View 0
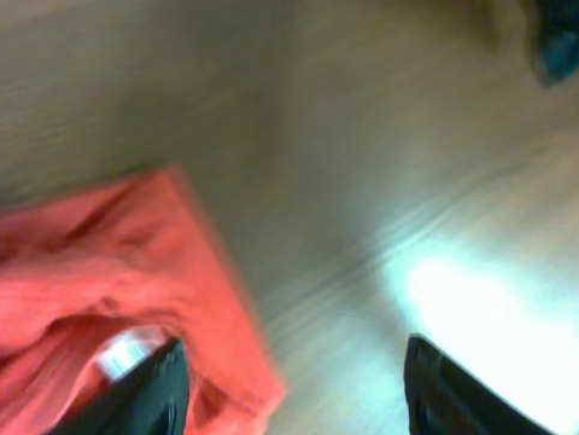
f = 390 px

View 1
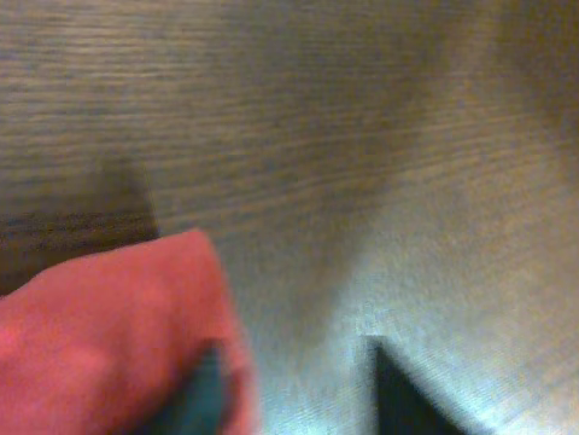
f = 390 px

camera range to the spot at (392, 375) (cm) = 7.5
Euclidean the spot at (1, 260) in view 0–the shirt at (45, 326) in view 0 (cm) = 4.5
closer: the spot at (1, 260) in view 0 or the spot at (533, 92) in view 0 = spot at (1, 260) in view 0
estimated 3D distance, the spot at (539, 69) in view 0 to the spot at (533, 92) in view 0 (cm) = 2.7
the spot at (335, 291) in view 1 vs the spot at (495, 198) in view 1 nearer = spot at (335, 291) in view 1
